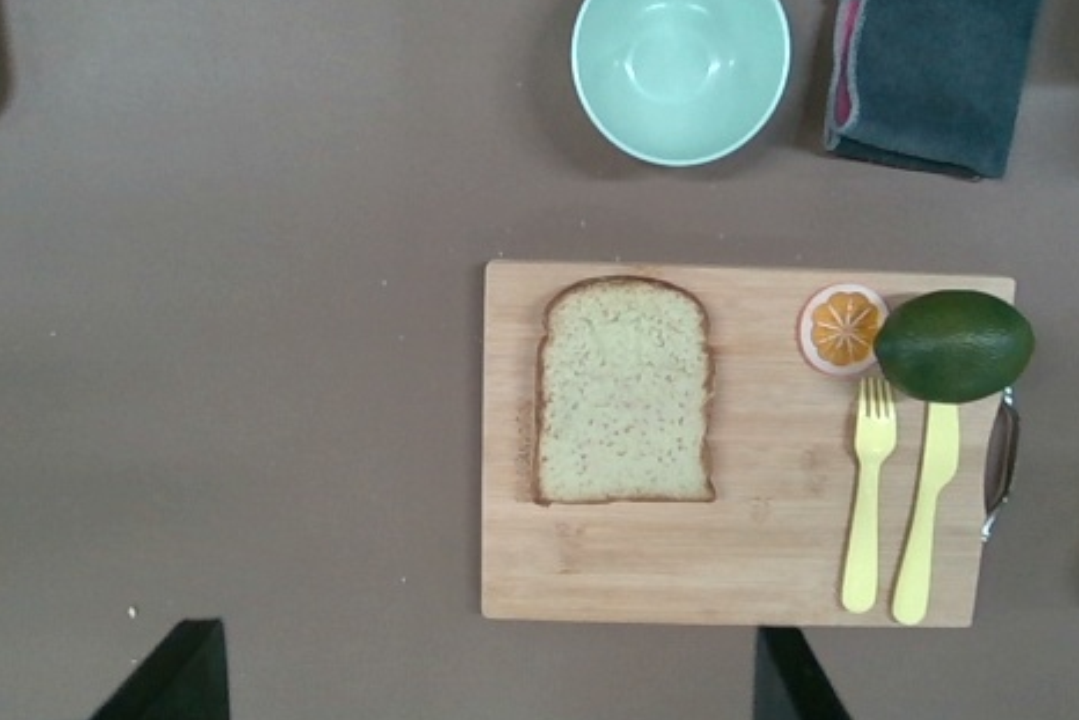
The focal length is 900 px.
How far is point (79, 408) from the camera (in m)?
0.584
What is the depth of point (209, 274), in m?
0.567
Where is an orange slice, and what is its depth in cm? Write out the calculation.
Position in the image: (839, 327)
Edges: (826, 374), (852, 285)
Size in pixels = sqrt((852 - 826)^2 + (374 - 285)^2) = 93 px
Real size ≈ 5.7 cm
Depth = focal length * real size / size in pixels = 900 * 5.7 / 93 = 55.2 cm
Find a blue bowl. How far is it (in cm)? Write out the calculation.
Position in the image: (679, 28)
Edges: (573, 53), (790, 53)
Size in pixels = 790 - 573 = 217 px
Real size ≈ 12.0 cm
Depth = focal length * real size / size in pixels = 900 * 12.0 / 217 = 49.8 cm
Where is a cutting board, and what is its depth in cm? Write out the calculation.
Position in the image: (746, 559)
Edges: (740, 623), (749, 268)
Size in pixels = sqrt((749 - 740)^2 + (623 - 268)^2) = 355 px
Real size ≈ 23.7 cm
Depth = focal length * real size / size in pixels = 900 * 23.7 / 355 = 60.1 cm
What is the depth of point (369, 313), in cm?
57.1
